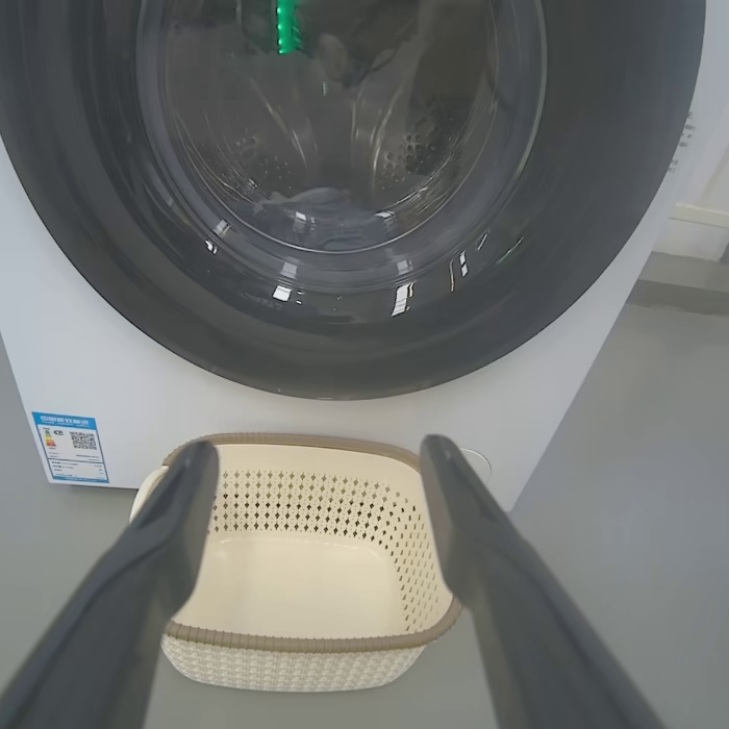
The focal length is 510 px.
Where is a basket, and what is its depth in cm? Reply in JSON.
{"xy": [317, 610], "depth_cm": 50.7}
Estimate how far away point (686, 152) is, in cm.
37.4
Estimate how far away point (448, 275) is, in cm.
41.0
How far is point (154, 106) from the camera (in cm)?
35.6
